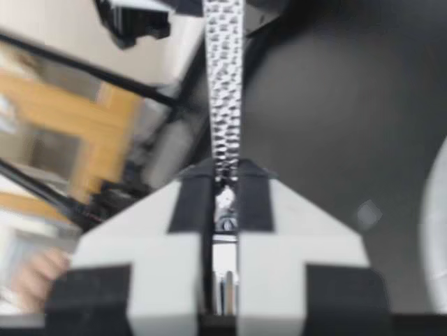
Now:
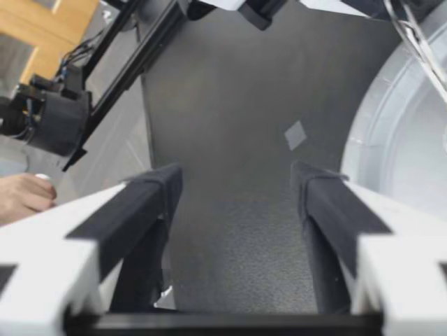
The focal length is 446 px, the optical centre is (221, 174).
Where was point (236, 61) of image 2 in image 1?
[291, 145]
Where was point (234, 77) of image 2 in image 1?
[292, 160]
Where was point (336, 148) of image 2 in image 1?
[413, 226]
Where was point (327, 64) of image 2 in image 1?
[386, 140]
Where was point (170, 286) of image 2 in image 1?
out of view
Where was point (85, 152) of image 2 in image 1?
hidden
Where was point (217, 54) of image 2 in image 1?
[271, 139]
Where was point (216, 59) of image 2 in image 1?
[270, 144]
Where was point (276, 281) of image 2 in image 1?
out of view
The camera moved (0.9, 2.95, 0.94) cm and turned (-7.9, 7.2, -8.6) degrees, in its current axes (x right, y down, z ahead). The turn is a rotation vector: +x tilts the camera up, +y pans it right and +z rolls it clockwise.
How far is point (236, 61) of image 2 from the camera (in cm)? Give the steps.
Match in image 1: (291, 145)
Lens distortion: small
Corrected for the turn = (291, 145) rotated by (7.9, -7.2, 8.6) degrees = (243, 90)
Parallax in y = 90 - 61 = 29 px
Pixels from centre = 90 - 174 = -84 px
Depth = (focal length × move down - pixels from centre × move ahead) / parallax = (446 × 2.95 - (-84) × 0.94) / 29 = (1315.7 - (-78.96)) / 29 = 1394.66 / 29 = 48.1 cm
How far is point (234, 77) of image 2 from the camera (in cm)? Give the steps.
Match in image 1: (292, 160)
Lens distortion: small
Corrected for the turn = (292, 160) rotated by (7.9, -7.2, 8.6) degrees = (242, 105)
Parallax in y = 105 - 77 = 28 px
Pixels from centre = 105 - 174 = -69 px
Depth = (focal length × move down - pixels from centre × move ahead) / parallax = (446 × 2.95 - (-69) × 0.94) / 28 = (1315.7 - (-64.86)) / 28 = 1380.56 / 28 = 49.3 cm
